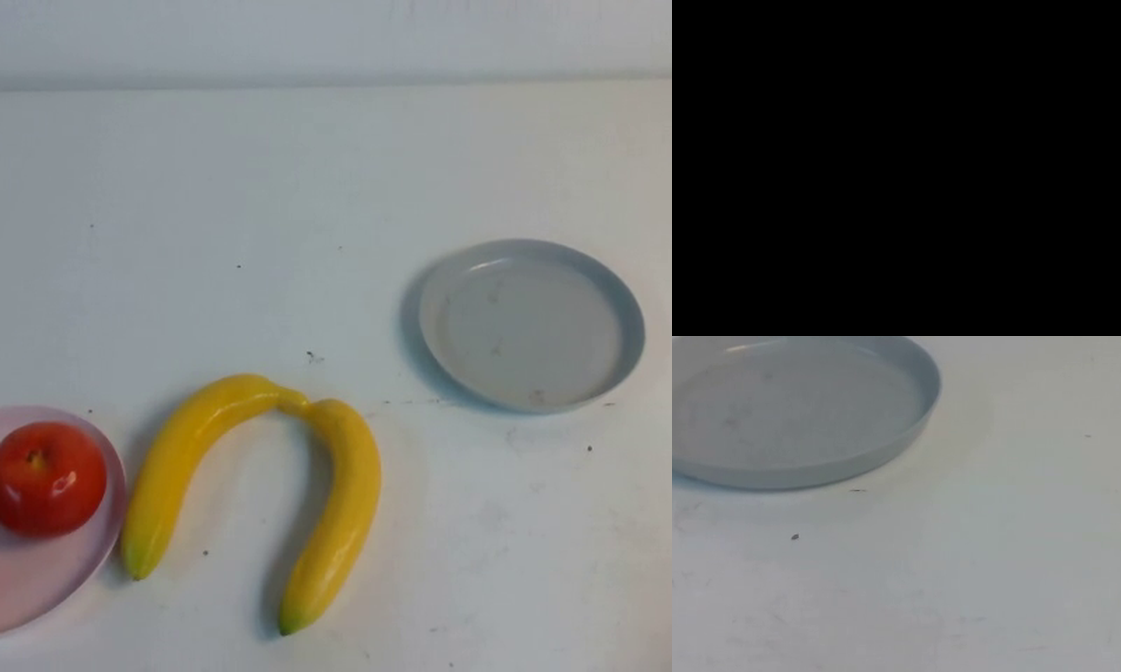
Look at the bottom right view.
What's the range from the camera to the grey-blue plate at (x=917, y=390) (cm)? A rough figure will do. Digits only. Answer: 40
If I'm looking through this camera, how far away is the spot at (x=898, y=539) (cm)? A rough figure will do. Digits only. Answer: 32
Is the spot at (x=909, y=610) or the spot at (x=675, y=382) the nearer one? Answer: spot at (x=909, y=610)
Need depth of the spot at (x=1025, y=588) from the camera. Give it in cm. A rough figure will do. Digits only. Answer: 29
